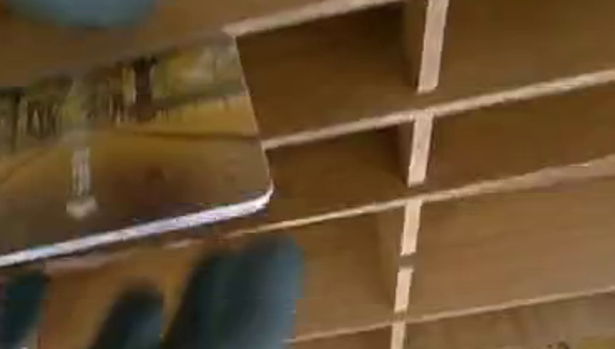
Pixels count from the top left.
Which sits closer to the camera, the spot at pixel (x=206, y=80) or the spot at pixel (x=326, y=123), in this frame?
The spot at pixel (x=206, y=80).
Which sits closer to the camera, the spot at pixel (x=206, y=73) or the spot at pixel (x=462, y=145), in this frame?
The spot at pixel (x=206, y=73).
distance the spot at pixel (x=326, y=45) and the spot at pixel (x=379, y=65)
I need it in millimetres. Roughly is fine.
About 12 mm.
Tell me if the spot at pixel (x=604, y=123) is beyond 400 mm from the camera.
No.
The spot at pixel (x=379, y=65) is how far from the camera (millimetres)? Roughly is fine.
About 153 mm.
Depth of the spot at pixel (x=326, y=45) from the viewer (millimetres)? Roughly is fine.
About 156 mm.
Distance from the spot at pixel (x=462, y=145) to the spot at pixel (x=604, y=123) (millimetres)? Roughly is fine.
About 29 mm.
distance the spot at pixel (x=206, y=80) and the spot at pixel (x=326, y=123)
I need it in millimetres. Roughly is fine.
About 34 mm.
